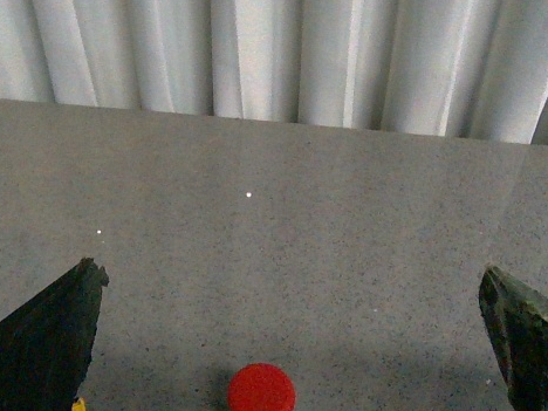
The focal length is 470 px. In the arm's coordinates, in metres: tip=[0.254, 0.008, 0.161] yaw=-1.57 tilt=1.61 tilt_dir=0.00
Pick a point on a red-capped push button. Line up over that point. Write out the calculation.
Red-capped push button: at (261, 397)
Where the gripper would land: below the picture
Offset right in the picture: about 0.005 m
Offset up in the picture: about 0.090 m
Picture right, in the arm's axes = (cos(yaw), sin(yaw)) = (cos(-1.57), sin(-1.57)) = (0.001, -1.000)
Picture up, in the arm's axes = (-sin(yaw), cos(yaw)) = (1.000, 0.001)
Move = offset right * picture right + offset up * picture up = 0.005 * (0.001, -1.000) + 0.090 * (1.000, 0.001) = (0.090, -0.005) m
Goal = tip + move = (0.254, 0.008) + (0.090, -0.005) = (0.344, 0.003) m
Distance to move = sqrt(0.090^2 + (-0.005)^2) = 0.090 m
Lined up already (within 0.02 m)? 0.090 >= 0.02, so no
